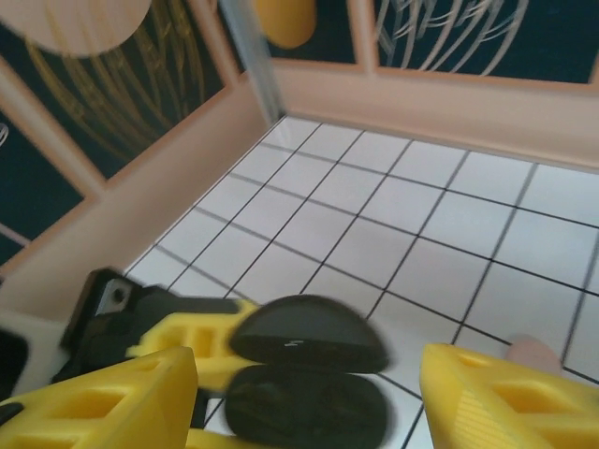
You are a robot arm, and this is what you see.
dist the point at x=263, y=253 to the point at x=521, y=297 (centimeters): 35.4
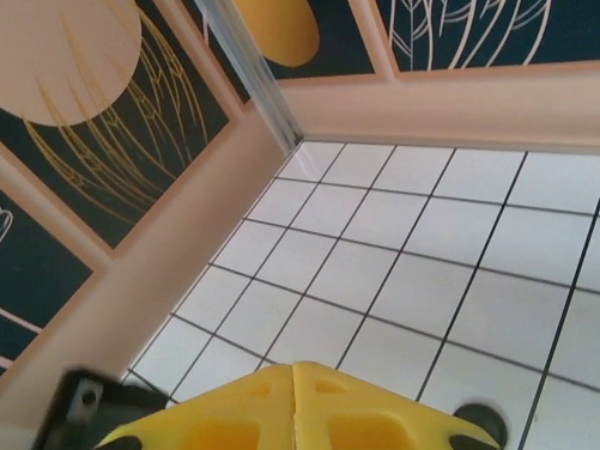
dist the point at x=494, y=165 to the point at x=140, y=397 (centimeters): 59.1
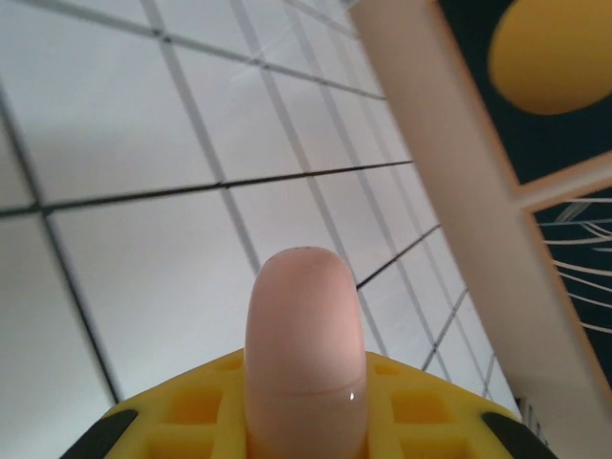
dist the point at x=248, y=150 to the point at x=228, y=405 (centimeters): 21.4
